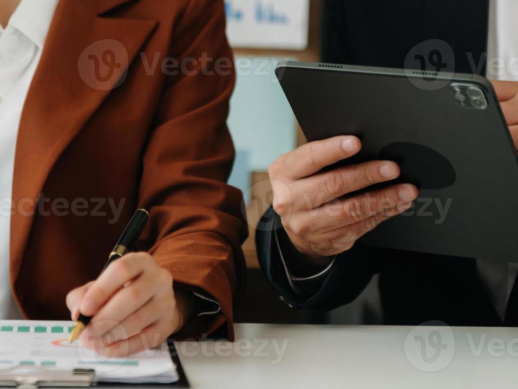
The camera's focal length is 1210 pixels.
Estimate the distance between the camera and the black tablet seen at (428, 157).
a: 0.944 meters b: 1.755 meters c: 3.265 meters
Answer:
a
